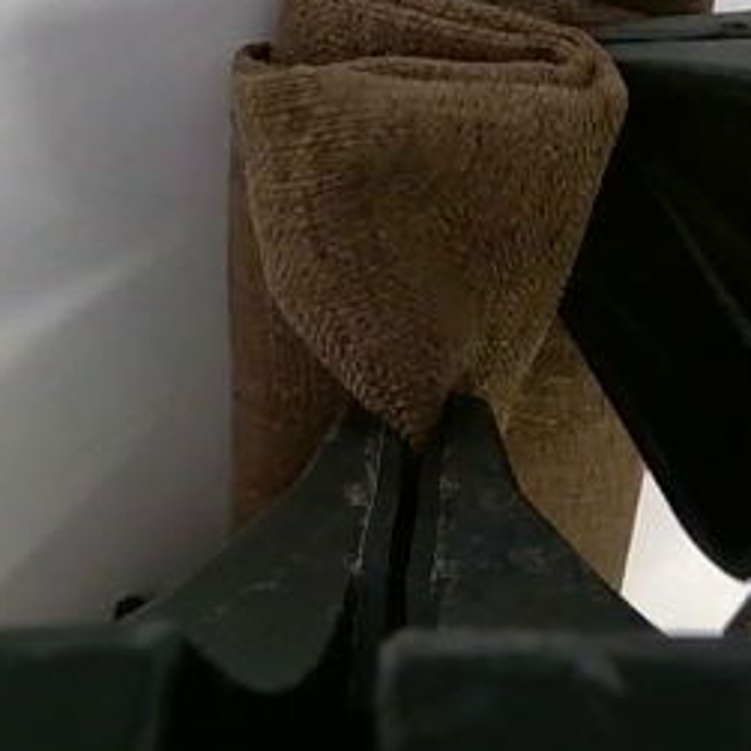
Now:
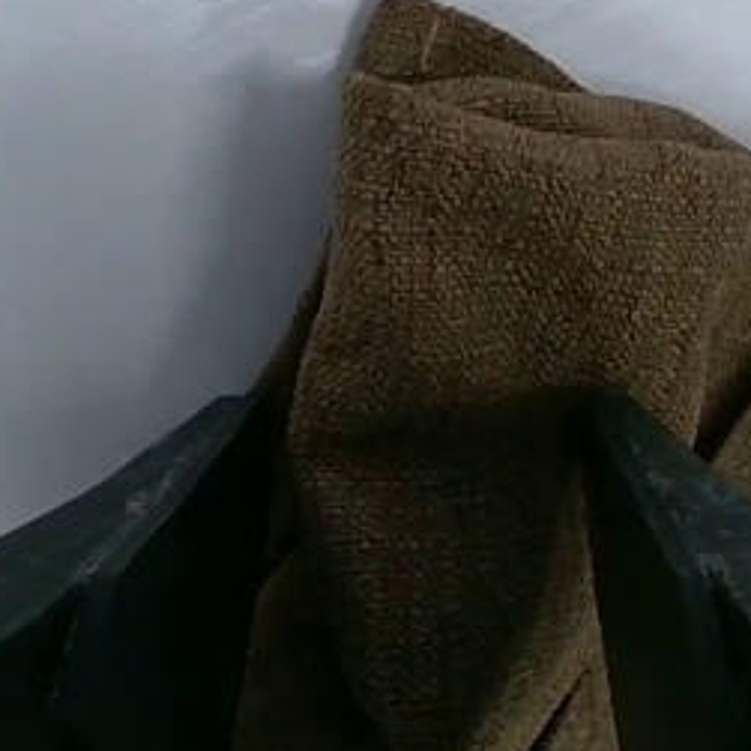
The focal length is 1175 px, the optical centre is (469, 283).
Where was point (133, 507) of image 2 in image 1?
on the gripper
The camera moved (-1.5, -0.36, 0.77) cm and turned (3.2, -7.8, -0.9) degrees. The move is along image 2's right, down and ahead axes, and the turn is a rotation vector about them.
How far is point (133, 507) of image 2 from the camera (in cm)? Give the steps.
In image 1: it moves with the camera, so can't triangulate
Depth ≈ 10.2 cm
